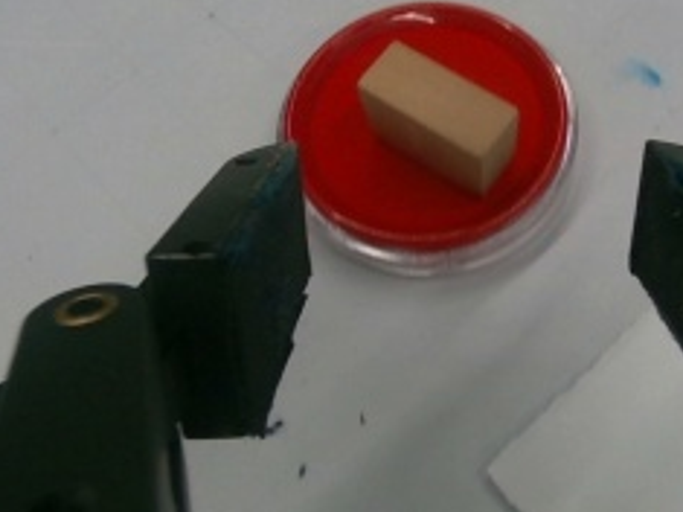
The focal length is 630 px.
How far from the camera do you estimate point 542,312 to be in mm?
156

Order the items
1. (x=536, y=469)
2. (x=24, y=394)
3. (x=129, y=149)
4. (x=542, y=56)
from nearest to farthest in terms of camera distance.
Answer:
(x=24, y=394) < (x=536, y=469) < (x=542, y=56) < (x=129, y=149)

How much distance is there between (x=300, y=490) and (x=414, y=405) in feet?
0.107

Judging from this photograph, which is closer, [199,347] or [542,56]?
[199,347]

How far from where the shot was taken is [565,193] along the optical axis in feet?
0.543

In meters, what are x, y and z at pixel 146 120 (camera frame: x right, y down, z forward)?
(-0.058, -0.041, 0.201)

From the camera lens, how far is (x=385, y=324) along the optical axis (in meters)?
0.163

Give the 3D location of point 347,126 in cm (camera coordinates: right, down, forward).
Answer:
(0.2, -3.5, 17.1)

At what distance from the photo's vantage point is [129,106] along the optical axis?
0.205 meters

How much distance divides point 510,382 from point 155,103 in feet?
0.444

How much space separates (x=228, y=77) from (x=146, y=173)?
3.9 cm

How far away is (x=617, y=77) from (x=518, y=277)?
0.070 m

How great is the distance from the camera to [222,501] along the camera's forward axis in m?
0.156

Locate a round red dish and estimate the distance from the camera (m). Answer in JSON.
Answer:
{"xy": [376, 178], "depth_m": 0.163}

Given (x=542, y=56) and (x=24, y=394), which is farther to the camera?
(x=542, y=56)

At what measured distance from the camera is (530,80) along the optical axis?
0.541 feet

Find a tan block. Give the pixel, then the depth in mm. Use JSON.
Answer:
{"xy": [440, 112], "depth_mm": 139}

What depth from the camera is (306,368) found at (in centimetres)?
16.4

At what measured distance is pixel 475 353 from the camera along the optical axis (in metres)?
0.156
